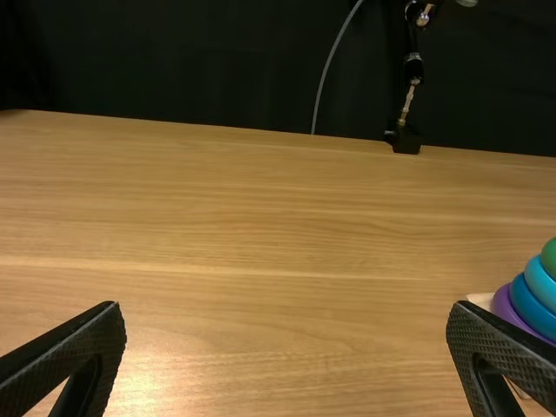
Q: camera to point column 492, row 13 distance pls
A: Point column 492, row 13 sits about 59.7 centimetres away.
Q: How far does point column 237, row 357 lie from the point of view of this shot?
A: It's 24.3 centimetres away.
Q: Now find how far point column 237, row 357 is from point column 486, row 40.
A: It's about 69.2 centimetres.
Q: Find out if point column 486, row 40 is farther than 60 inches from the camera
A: No.
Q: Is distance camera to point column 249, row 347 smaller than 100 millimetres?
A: No.
